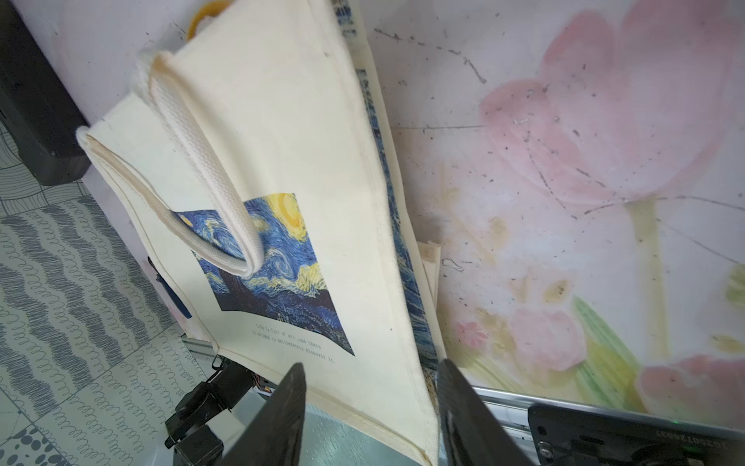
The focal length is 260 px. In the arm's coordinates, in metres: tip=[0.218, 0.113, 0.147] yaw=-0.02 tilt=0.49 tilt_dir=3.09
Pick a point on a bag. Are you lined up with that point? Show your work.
Bag: pixel (282, 120)
Where the gripper would land: (453, 225)
Offset right in the image ≈ -0.086 m
Offset up in the image ≈ 0.074 m
Image right, in the arm's axes = (cos(yaw), sin(yaw)) = (cos(-0.02), sin(-0.02)) = (1.000, -0.020)
Image up, in the arm's axes = (-sin(yaw), cos(yaw)) = (0.020, 1.000)
Move = offset right × image right + offset up × image up = -0.086 × (1.000, -0.020) + 0.074 × (0.020, 1.000) = (-0.085, 0.076) m
Target = tip + move = (0.218, 0.113) + (-0.085, 0.076) = (0.133, 0.189) m
Distance to move = √((-0.085)² + 0.076²) = 0.114 m
Lined up (within 0.02 m)? 0.114 ≥ 0.02, so no
